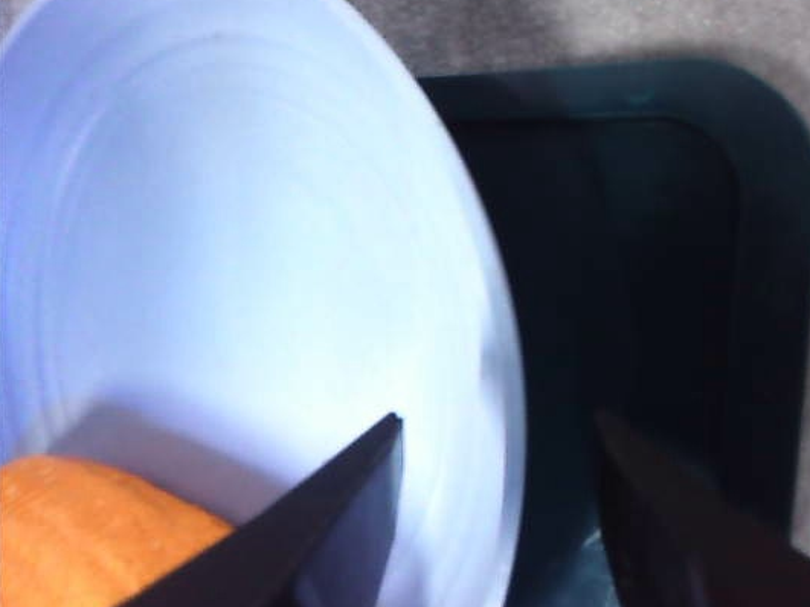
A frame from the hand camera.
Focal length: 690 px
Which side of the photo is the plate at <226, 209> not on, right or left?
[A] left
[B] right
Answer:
[B]
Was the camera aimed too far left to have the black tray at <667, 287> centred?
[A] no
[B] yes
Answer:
[B]
